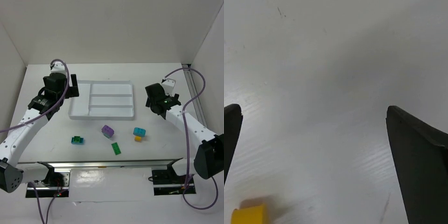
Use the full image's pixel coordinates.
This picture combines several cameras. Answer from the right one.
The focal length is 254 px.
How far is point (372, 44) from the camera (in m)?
0.302
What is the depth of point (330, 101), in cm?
29.6
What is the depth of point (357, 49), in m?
0.300
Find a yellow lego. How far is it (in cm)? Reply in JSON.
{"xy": [250, 221], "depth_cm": 25.2}
